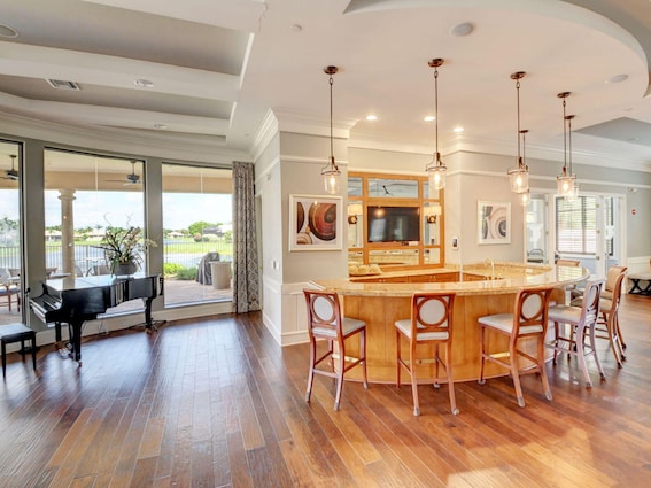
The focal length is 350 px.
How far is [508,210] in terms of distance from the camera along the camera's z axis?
6.37 meters

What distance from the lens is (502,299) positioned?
352 centimetres

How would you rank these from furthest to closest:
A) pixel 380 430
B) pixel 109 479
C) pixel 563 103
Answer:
1. pixel 563 103
2. pixel 380 430
3. pixel 109 479

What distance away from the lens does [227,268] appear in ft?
22.4

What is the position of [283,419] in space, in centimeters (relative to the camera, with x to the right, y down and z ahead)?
(-35, 145, 287)

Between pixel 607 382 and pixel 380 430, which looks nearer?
pixel 380 430

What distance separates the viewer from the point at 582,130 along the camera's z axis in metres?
5.95

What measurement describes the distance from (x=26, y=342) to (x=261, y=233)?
12.4 ft

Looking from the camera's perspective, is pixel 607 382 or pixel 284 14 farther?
pixel 607 382

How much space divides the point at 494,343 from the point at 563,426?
0.99 m

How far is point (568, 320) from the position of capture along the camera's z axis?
11.2 feet

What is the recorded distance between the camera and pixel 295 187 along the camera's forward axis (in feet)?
15.7

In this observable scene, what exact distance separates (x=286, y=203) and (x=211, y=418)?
275 cm

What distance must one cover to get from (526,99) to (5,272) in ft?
23.6

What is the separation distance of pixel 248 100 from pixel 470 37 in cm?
254

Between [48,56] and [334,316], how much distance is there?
11.8 feet

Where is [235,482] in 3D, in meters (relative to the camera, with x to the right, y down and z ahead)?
(-0.55, 1.48, 2.16)

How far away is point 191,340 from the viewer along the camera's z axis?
5038 millimetres

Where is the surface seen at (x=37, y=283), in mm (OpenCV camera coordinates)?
(-4059, 552, 5017)

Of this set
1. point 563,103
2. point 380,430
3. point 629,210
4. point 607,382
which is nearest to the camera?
point 380,430

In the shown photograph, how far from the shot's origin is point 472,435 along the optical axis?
2.55 m

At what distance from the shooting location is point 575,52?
310 centimetres
